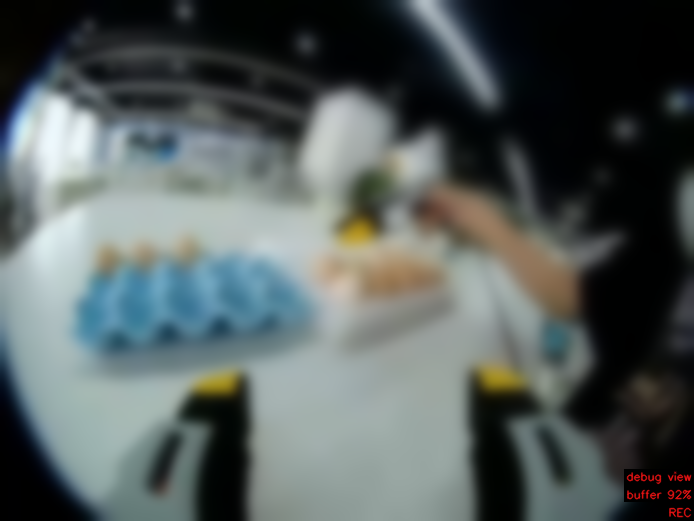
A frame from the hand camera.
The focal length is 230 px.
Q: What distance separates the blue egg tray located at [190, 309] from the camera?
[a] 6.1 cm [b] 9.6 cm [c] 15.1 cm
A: c
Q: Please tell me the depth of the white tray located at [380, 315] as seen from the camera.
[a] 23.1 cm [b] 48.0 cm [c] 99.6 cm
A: a
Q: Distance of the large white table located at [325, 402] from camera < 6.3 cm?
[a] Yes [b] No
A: b
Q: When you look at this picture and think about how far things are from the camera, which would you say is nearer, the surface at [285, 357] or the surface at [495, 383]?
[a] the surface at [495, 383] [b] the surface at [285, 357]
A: a
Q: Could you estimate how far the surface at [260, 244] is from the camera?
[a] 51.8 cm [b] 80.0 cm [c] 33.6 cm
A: c
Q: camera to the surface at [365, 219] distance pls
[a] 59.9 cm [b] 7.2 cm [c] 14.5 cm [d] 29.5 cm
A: d
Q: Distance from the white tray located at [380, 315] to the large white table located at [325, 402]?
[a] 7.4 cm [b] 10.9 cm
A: b
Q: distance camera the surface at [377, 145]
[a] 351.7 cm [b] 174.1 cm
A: a
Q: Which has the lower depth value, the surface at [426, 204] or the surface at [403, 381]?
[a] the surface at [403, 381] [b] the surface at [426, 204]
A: a
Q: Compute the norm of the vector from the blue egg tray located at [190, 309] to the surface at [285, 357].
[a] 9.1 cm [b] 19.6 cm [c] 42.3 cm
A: a
